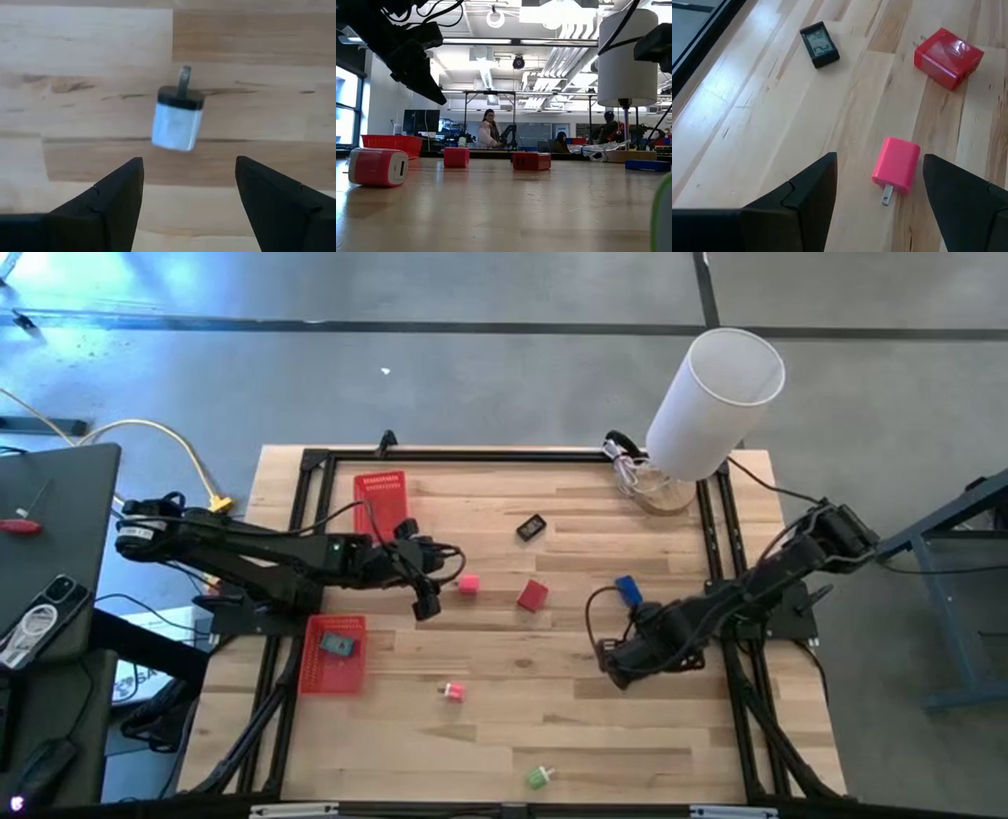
Question: Of the spot at pixel [794, 101] and the pink charger at pixel [895, 166], which one is farther from the camera?
Answer: Probably the spot at pixel [794, 101].

Question: Report the depth value at the spot at pixel [673, 72]. Report lengths in cm.
Answer: About 32.9 cm from the camera.

Question: closer to camera: the spot at pixel [704, 24] or the spot at pixel [872, 114]?
Answer: The spot at pixel [872, 114] sits closer.

Question: Check whether the red block at pixel [948, 57] lies at a greater depth than the spot at pixel [714, 52]. True or false?
Answer: False

Question: How much is the distance from the red block at pixel [948, 57] to the pink charger at pixel [895, 166] (cm)?
Answer: Just about 13.3 cm.

